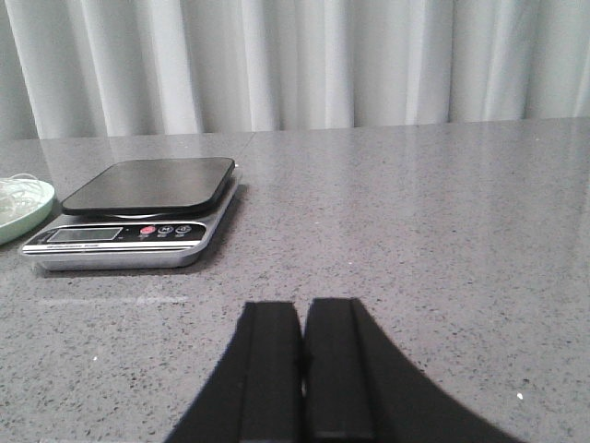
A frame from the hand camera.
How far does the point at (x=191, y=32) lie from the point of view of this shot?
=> 29.5 in
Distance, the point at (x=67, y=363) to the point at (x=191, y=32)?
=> 24.4 in
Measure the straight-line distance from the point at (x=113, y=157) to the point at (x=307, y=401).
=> 26.5 in
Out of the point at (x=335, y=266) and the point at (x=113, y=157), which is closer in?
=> the point at (x=335, y=266)
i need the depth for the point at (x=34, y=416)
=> 8.9 in
